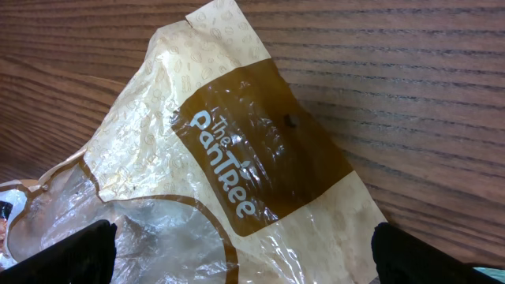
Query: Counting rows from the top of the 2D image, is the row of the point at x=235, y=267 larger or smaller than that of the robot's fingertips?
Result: Larger
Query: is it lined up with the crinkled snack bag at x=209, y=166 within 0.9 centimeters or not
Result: No
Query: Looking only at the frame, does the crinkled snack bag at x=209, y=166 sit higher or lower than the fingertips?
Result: Higher
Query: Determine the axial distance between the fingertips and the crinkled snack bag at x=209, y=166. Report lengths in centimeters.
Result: About 3.7 centimeters
